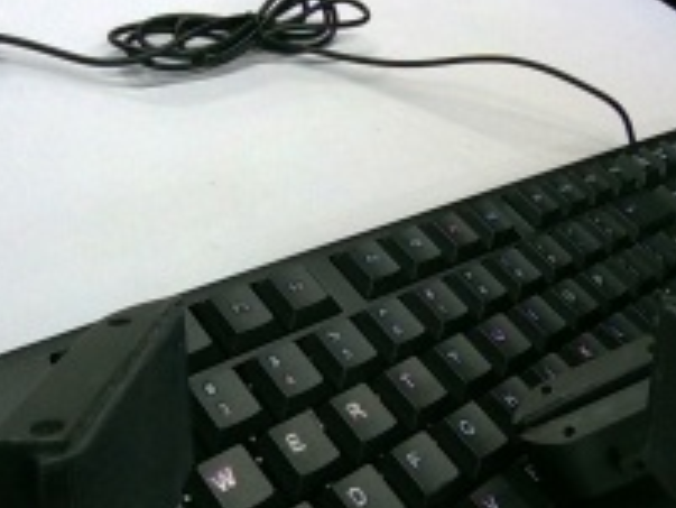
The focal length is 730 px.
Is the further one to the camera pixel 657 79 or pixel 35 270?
pixel 657 79

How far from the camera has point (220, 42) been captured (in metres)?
0.320

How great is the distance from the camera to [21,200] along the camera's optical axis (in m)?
0.233

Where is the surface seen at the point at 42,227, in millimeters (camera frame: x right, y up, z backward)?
(-91, 8, -227)

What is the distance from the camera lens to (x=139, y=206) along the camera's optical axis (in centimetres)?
24.5

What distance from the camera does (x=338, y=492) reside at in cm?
16.1

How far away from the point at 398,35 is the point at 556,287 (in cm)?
21.4

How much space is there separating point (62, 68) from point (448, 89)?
18.2cm

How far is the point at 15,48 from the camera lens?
29.5cm

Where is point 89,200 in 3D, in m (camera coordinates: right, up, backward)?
(-0.081, 0.017, -0.242)

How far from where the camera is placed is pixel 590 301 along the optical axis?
0.237 metres

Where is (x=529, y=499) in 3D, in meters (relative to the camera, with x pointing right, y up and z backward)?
(0.047, -0.060, -0.175)

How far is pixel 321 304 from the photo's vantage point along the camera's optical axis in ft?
0.664

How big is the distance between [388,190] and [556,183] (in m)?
0.066

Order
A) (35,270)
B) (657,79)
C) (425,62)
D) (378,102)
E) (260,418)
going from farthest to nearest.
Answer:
(657,79), (425,62), (378,102), (35,270), (260,418)

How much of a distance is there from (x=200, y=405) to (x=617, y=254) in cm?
17.7

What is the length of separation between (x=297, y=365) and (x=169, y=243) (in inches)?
2.96

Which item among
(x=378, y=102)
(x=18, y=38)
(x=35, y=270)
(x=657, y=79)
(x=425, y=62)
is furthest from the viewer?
(x=657, y=79)

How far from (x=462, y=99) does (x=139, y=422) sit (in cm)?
31.0

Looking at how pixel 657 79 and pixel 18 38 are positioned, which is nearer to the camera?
pixel 18 38

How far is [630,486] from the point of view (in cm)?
18.8

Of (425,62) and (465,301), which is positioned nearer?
(465,301)

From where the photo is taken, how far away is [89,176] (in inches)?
9.84
